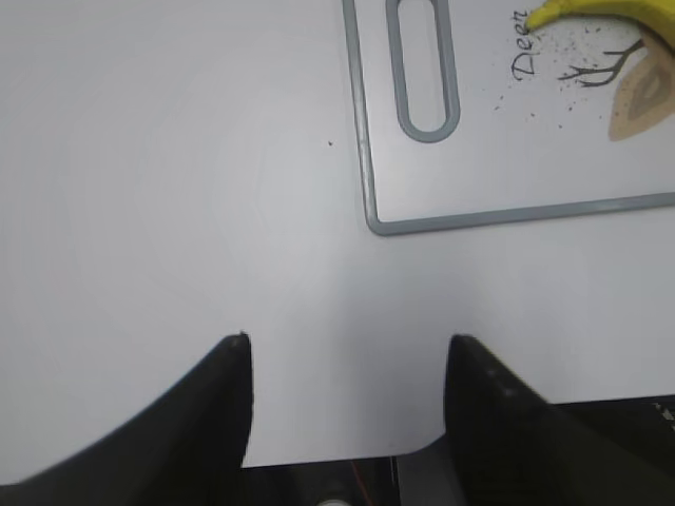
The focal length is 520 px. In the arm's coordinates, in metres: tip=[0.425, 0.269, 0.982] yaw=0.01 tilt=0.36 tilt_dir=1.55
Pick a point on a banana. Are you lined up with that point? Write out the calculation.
Banana: at (652, 16)
Where the gripper would land: (340, 286)
Offset right in the picture: about 0.188 m
Offset up in the picture: about 0.169 m
Picture right, in the arm's axes = (cos(yaw), sin(yaw)) = (cos(0.01), sin(0.01)) = (1.000, 0.010)
Picture up, in the arm's axes = (-sin(yaw), cos(yaw)) = (-0.010, 1.000)
Move = offset right * picture right + offset up * picture up = 0.188 * (1.000, 0.010) + 0.169 * (-0.010, 1.000) = (0.186, 0.171) m
Goal = tip + move = (0.425, 0.269) + (0.186, 0.171) = (0.611, 0.440) m
Length of the move = sqrt(0.186^2 + 0.171^2) = 0.253 m
Lined up (within 0.02 m)? 0.253 >= 0.02, so no
